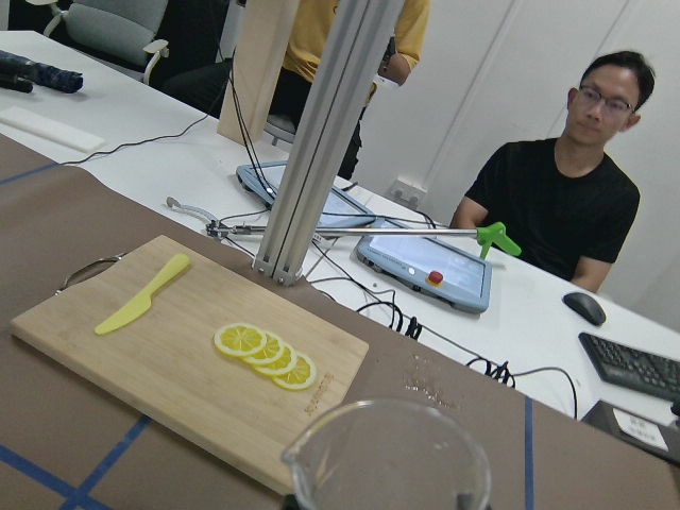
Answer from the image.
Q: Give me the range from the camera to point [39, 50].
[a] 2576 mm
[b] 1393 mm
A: [b] 1393 mm
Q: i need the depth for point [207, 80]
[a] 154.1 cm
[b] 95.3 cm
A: [a] 154.1 cm
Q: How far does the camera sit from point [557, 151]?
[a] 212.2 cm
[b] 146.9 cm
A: [b] 146.9 cm
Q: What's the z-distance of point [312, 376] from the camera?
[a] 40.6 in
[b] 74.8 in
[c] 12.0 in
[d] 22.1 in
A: [d] 22.1 in
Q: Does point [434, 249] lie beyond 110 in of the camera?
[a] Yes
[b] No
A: [b] No
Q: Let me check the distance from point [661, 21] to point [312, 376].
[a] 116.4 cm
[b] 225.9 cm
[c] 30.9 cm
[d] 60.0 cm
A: [b] 225.9 cm
